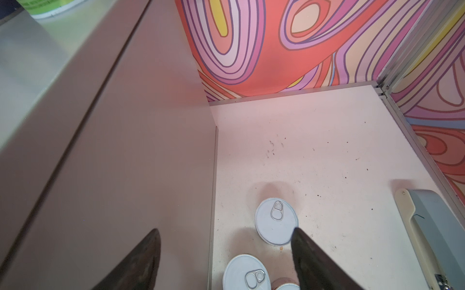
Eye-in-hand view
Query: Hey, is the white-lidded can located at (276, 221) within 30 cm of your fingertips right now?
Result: Yes
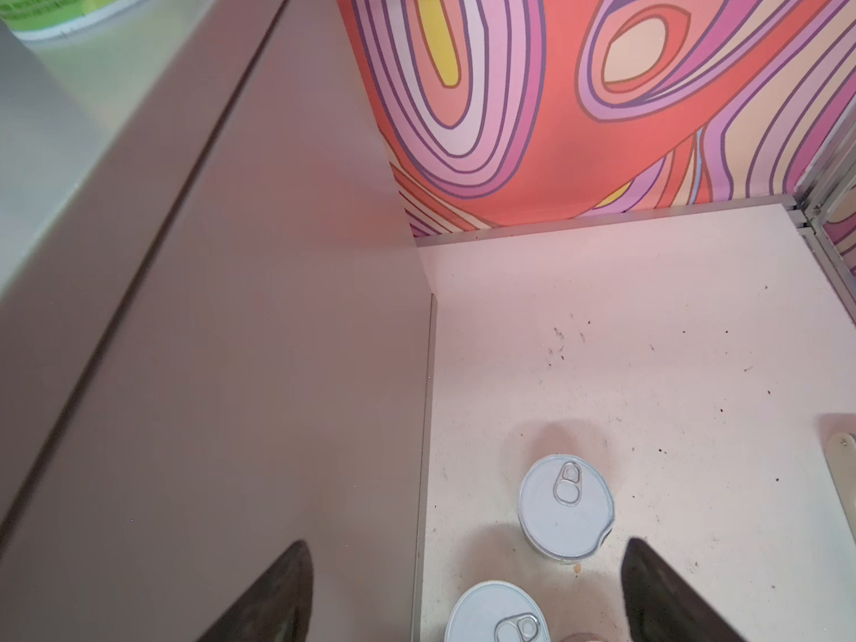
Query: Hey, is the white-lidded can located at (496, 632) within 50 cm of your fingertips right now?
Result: Yes
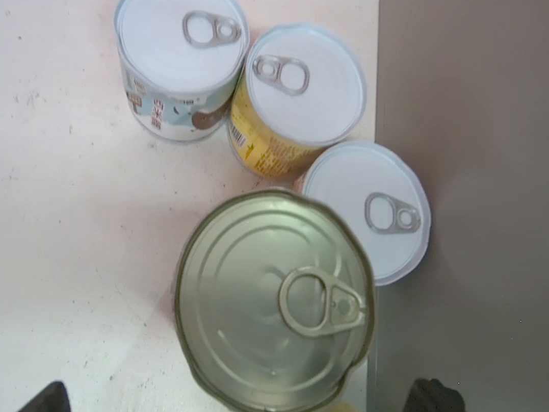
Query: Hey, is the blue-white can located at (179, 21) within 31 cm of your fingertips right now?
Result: Yes
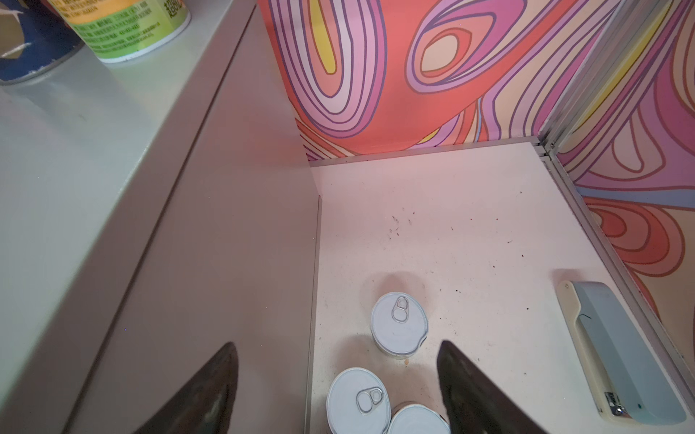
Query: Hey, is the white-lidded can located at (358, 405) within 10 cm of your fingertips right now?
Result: No
